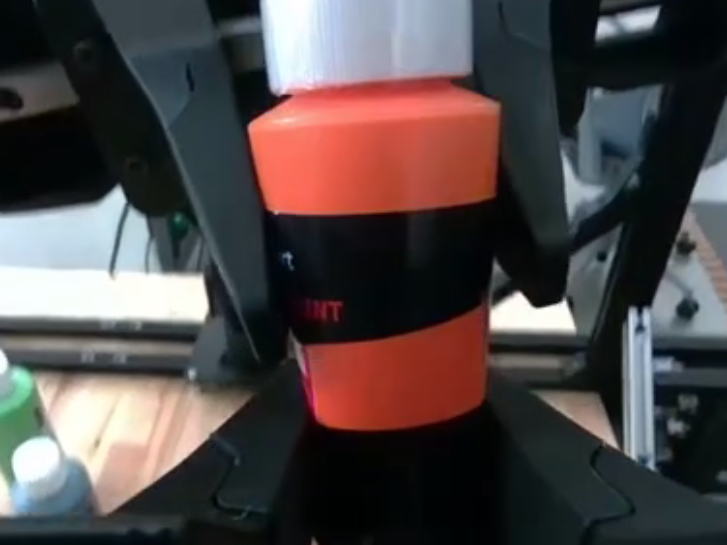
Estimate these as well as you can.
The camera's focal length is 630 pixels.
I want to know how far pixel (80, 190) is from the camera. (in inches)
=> about 5.4 in
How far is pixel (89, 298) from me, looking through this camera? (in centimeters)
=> about 76.2 cm
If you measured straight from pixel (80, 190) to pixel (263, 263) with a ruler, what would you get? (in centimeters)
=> about 7.8 cm
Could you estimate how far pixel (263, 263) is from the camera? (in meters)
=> about 0.080 m
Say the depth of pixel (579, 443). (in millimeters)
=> about 76 mm
